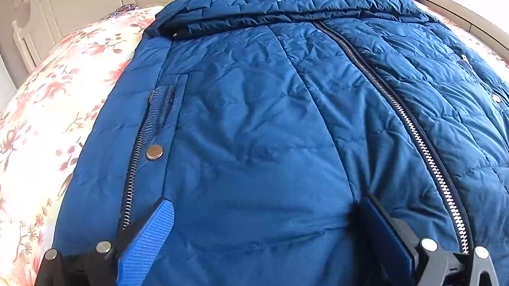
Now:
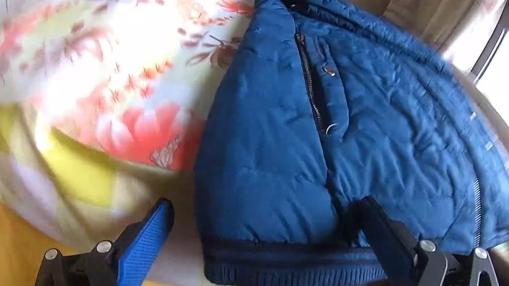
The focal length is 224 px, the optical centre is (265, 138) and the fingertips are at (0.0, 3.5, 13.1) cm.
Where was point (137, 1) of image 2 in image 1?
[22, 144]
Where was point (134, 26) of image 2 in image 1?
[21, 176]
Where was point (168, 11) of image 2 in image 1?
[44, 137]
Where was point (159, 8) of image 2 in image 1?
[37, 140]
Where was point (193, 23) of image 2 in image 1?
[70, 132]
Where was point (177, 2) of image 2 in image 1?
[53, 117]
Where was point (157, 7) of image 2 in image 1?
[36, 138]
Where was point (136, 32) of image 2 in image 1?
[23, 182]
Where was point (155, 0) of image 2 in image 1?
[32, 133]
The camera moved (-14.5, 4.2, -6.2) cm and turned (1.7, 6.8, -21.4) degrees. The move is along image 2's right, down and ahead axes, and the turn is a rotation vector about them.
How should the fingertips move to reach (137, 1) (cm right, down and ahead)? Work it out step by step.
Same point in image 1: (22, 144)
Lens distortion: too large to triangulate
Estimated depth ≈ 16.6 cm
Right of the camera ≈ -12.9 cm
Down from the camera ≈ -13.7 cm
Offset = (right, down, depth) - fingertips = (-12.9, -13.7, 16.6) - (0.0, 3.5, 13.1) = (-12.9, -17.2, 3.5) cm
Would closing now pinch that exact spot? no
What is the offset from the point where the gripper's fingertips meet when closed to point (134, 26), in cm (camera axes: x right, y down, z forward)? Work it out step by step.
Same point in image 1: (21, 176)
Lens distortion: too large to triangulate
Estimated depth ≈ 14.7 cm
Right of the camera ≈ -11.0 cm
Down from the camera ≈ -9.4 cm
Offset = (right, down, depth) - fingertips = (-11.0, -9.4, 14.7) - (0.0, 3.5, 13.1) = (-11.0, -12.9, 1.6) cm
Would closing now pinch that exact spot? no
